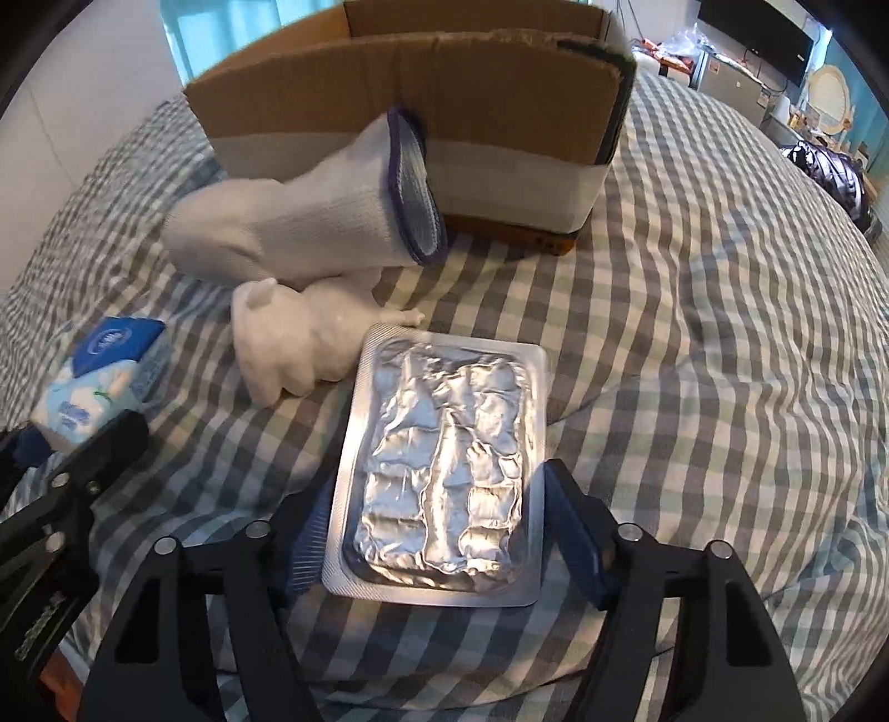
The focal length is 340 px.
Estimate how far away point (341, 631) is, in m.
0.08
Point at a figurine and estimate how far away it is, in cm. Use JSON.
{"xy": [300, 340], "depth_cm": 11.4}
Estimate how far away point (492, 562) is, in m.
0.09
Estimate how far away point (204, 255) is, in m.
0.11
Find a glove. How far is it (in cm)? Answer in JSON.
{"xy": [311, 222], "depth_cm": 10.2}
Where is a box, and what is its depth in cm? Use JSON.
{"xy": [423, 100], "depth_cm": 9.5}
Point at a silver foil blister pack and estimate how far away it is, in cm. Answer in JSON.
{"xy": [444, 471], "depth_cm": 10.2}
